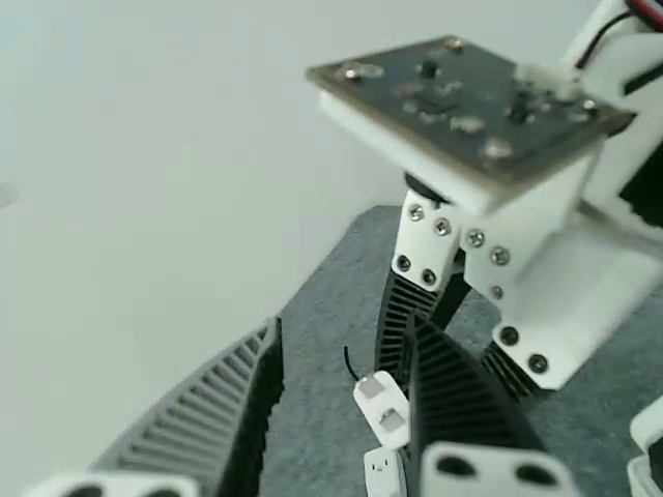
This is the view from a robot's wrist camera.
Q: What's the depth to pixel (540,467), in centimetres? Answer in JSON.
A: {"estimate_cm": 7.0}
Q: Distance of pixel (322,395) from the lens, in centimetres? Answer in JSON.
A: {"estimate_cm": 53.6}
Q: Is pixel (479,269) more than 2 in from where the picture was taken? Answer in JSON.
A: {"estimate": true}
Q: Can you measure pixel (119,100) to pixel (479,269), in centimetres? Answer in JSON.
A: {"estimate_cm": 53.4}
